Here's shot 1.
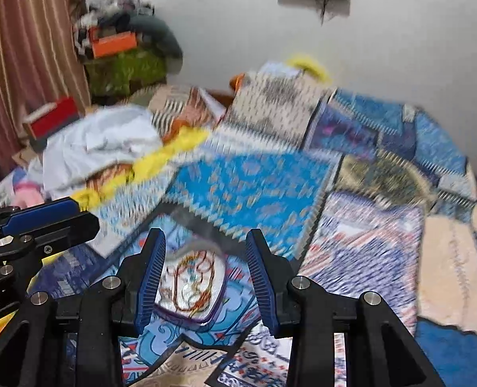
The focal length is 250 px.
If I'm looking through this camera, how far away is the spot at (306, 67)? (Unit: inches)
51.0 inches
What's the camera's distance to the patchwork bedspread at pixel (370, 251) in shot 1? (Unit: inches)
10.2 inches
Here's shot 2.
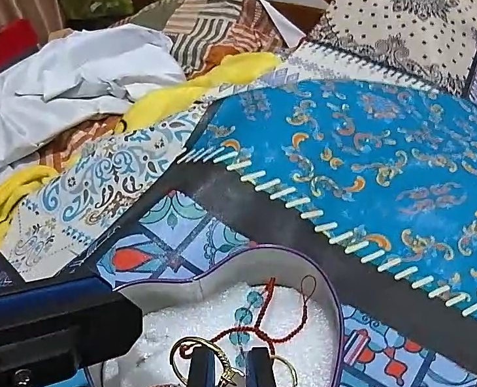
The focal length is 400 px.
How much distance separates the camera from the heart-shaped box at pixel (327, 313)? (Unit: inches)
5.8 inches
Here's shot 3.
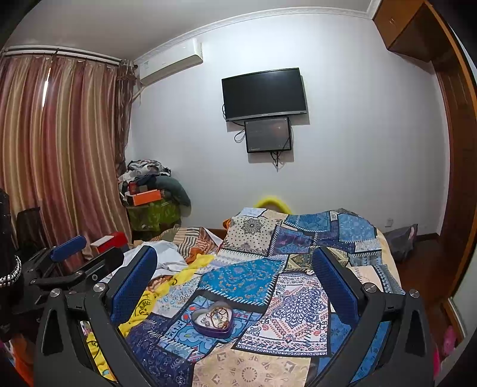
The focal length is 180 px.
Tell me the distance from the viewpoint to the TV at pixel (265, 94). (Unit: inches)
56.1 inches
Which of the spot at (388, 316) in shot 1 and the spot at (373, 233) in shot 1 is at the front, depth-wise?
The spot at (388, 316) in shot 1
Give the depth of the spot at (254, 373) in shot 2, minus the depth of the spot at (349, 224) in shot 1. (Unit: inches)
-9.1 inches
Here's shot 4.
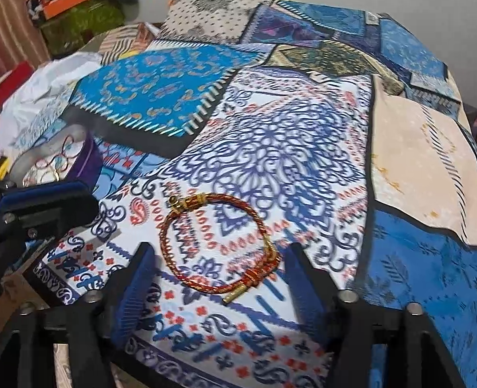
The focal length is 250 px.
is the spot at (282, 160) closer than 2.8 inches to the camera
No
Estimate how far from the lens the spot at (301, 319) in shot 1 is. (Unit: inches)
2.7 inches
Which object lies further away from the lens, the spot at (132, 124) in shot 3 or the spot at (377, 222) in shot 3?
The spot at (132, 124) in shot 3
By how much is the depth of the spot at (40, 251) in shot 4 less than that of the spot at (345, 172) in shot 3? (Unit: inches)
51.0 inches
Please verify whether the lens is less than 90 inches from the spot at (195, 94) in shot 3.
Yes
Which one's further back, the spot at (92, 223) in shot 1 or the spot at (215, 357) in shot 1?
The spot at (215, 357) in shot 1
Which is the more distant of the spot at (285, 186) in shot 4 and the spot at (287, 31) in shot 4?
The spot at (287, 31) in shot 4
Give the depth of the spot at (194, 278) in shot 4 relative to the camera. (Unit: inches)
4.6 inches
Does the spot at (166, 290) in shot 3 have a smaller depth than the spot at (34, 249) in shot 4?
No
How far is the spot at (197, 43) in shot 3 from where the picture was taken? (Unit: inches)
56.6 inches
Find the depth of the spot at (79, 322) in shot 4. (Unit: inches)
2.3 inches
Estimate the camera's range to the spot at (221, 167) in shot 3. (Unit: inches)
71.1 inches
